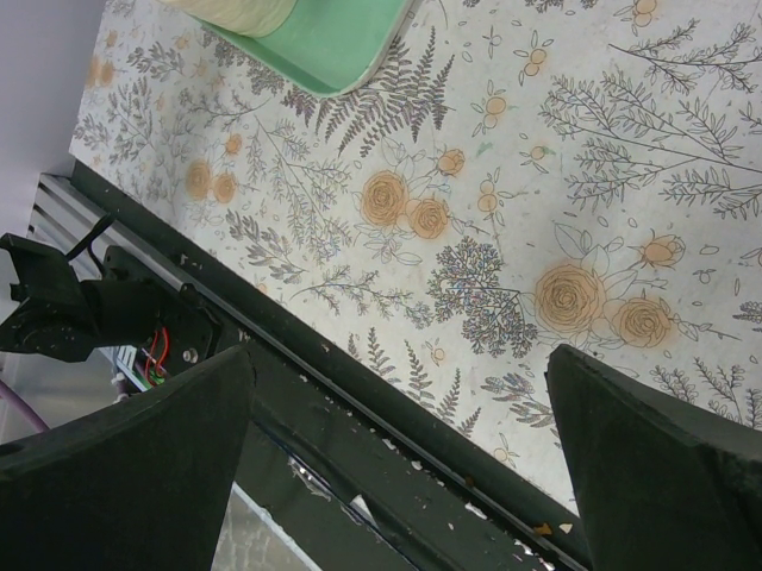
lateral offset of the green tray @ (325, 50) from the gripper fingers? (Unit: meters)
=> 0.059 m left.
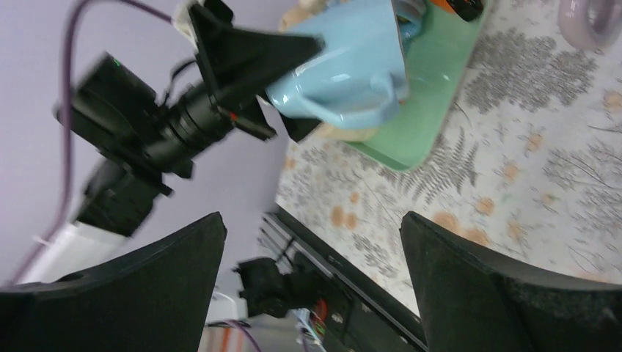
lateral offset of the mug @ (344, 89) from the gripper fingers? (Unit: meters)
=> 0.023 m right.
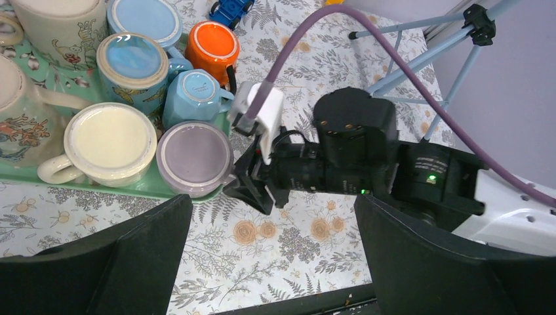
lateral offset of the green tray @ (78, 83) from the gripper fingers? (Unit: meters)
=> 0.306 m left.
